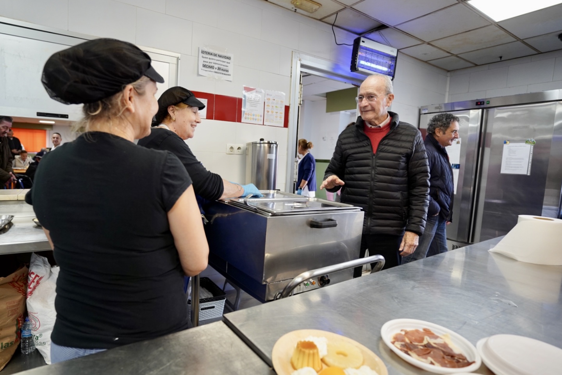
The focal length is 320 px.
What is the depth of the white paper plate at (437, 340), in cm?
66.7
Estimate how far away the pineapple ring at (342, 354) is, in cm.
58.6
